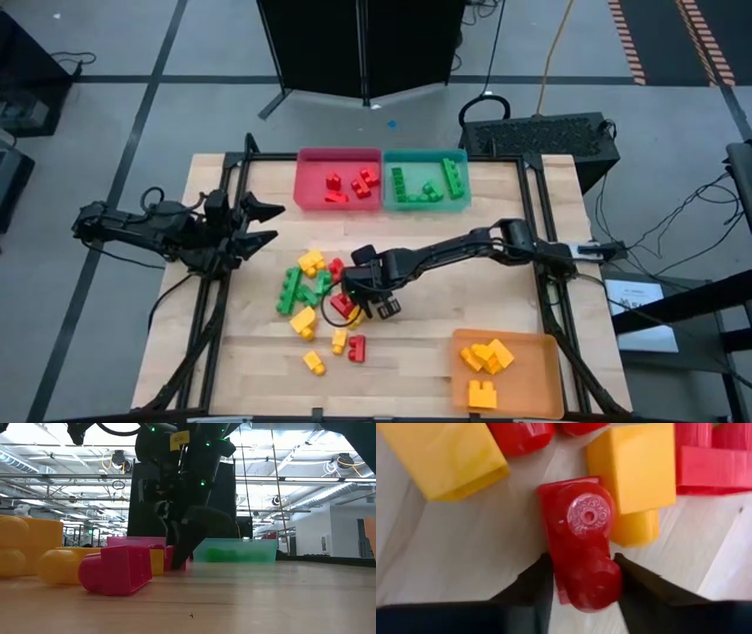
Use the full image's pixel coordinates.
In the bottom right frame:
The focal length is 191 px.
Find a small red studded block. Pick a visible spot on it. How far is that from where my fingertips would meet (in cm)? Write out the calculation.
Where the fingertips would meet: pixel (583, 561), depth ≈ 10.9 cm
Small red studded block: pixel (581, 534), depth ≈ 7.7 cm
Forward = object depth − fingertip depth = 7.7 − 10.9 = -3.2 cm
Right of the fingertips ≈ -0.4 cm
Down from the fingertips ≈ -1.6 cm
Total distance = √(forward² + right² + down²) = √((-3.2)² + (-0.4)² + (-1.6)²) = 3.6 cm
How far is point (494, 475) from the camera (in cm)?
7.5
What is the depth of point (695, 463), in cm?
8.6
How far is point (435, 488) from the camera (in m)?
0.063
